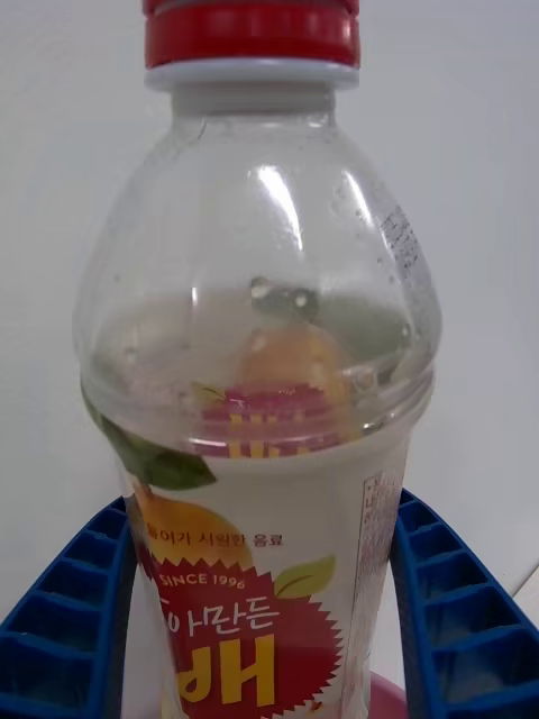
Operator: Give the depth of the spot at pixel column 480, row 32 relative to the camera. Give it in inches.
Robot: 10.6
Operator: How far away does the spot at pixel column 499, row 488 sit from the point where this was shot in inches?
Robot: 16.8
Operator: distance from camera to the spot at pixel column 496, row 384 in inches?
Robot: 14.9
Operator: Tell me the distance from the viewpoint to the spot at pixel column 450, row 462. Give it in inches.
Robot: 14.1
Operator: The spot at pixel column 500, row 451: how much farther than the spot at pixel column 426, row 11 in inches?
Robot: 6.8
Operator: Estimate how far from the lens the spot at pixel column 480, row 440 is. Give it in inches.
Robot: 15.0
